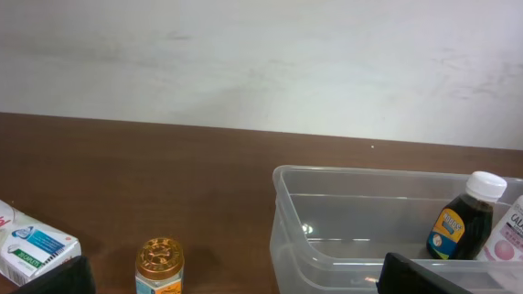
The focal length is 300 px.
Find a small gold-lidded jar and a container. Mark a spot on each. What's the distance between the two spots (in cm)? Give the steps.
Small gold-lidded jar: at (160, 255), depth: about 24.7 cm
Container: at (355, 214), depth: about 34.8 cm
Difference in the image plane: about 20.2 cm
Depth difference = 34.8 - 24.7 = 10.1 cm
Distance = sqrt(difference in the image plane^2 + depth difference^2) = sqrt(20.2^2 + 10.1^2) = 22.6 cm
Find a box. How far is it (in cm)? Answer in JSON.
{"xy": [24, 247], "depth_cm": 25.7}
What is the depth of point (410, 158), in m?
0.611
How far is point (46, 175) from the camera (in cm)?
41.2
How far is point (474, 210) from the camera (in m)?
0.309
